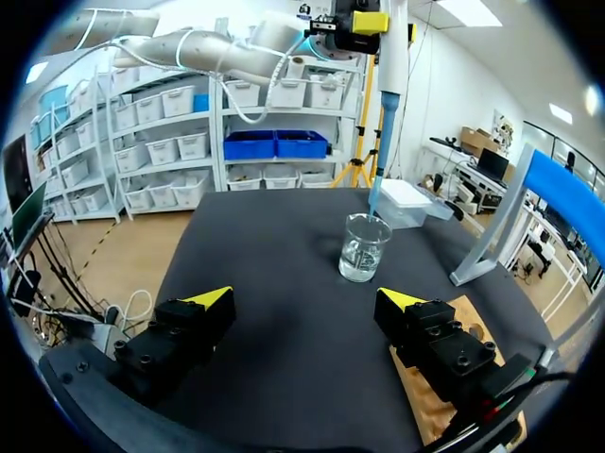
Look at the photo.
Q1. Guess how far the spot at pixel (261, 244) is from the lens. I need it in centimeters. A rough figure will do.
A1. 34 centimeters

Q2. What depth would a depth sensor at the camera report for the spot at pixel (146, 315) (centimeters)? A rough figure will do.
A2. 81 centimeters

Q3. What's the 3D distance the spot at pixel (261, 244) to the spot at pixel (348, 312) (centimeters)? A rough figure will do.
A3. 18 centimeters

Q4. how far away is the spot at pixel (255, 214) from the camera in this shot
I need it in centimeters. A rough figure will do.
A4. 42 centimeters

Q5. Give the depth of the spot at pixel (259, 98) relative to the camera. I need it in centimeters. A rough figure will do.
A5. 140 centimeters

